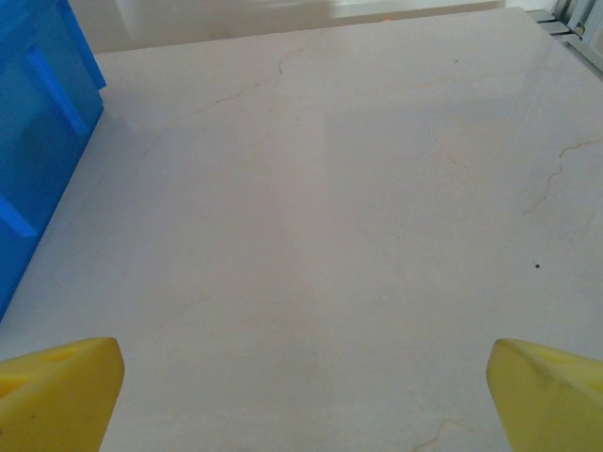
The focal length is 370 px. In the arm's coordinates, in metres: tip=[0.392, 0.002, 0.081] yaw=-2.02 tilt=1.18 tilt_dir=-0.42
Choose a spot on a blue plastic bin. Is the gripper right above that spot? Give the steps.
Blue plastic bin: at (51, 77)
Where the gripper would land: (317, 421)
Gap right in the image: about -0.156 m
Gap up in the image: about 0.179 m
Image right, in the arm's axes = (cos(yaw), sin(yaw)) = (cos(-2.02), sin(-2.02)) = (-0.434, -0.901)
Image up, in the arm's axes = (-sin(yaw), cos(yaw)) = (0.901, -0.434)
Move = gap right * image right + gap up * image up = -0.156 * (-0.434, -0.901) + 0.179 * (0.901, -0.434) = (0.229, 0.063) m
New position = tip + move = (0.392, 0.002) + (0.229, 0.063) = (0.621, 0.065) m
Length of the move = sqrt(0.229^2 + 0.063^2) = 0.238 m
Lined up (within 0.02 m)? 0.238 >= 0.02, so no
